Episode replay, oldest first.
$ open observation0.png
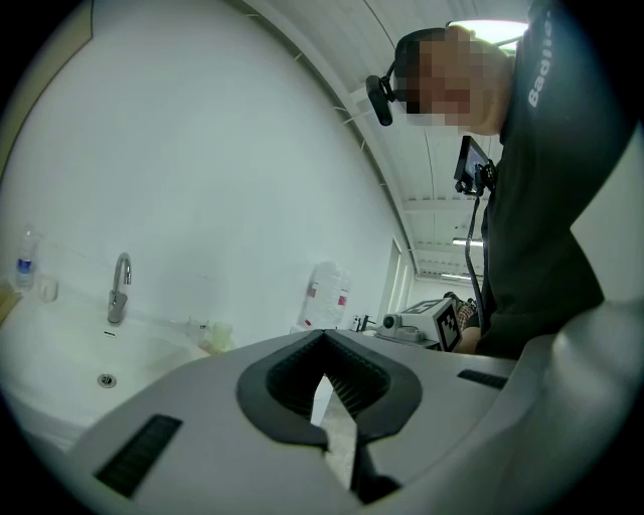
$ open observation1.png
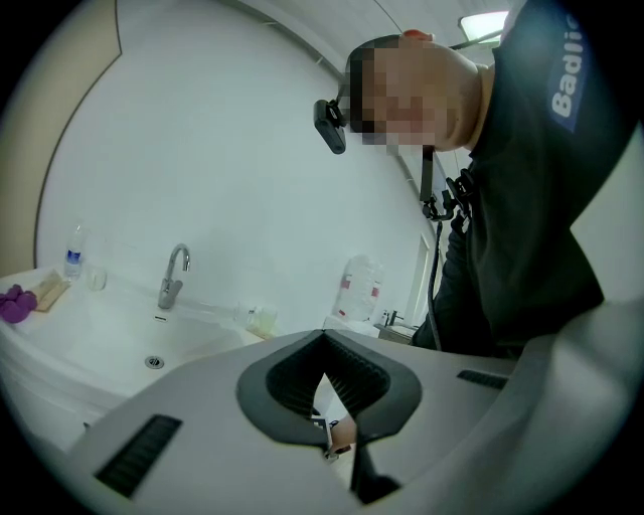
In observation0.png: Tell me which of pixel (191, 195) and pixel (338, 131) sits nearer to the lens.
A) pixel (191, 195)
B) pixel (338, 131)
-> A
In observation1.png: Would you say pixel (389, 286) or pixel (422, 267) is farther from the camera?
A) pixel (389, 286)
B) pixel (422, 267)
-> B
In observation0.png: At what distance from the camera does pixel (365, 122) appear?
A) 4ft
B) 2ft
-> A
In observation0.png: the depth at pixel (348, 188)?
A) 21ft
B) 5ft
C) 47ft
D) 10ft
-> B
